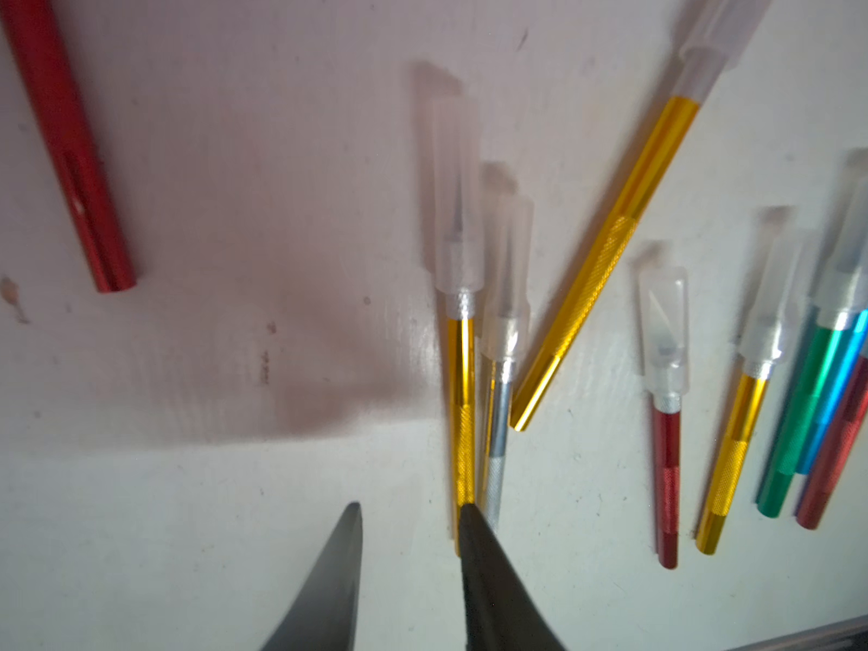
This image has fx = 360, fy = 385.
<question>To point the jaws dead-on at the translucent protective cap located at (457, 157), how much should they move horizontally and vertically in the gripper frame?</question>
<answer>The alignment correction needed for the translucent protective cap located at (457, 157) in the gripper frame is 0.011 metres right and 0.081 metres up.</answer>
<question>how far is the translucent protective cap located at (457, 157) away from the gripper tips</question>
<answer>The fingertips are 0.088 metres from the translucent protective cap located at (457, 157).</answer>
